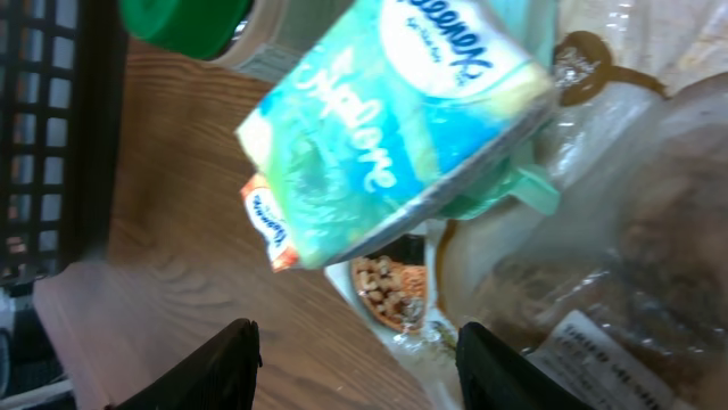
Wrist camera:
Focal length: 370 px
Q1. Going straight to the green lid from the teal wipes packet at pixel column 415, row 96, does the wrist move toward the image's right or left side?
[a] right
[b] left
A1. [b] left

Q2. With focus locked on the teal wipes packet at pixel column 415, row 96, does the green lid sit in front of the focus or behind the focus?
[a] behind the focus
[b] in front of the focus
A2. [a] behind the focus

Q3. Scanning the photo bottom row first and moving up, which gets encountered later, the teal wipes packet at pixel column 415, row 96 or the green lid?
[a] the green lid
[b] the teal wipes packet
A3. [a] the green lid

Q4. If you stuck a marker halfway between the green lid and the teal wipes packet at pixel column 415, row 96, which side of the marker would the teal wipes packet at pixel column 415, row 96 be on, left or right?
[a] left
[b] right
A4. [b] right

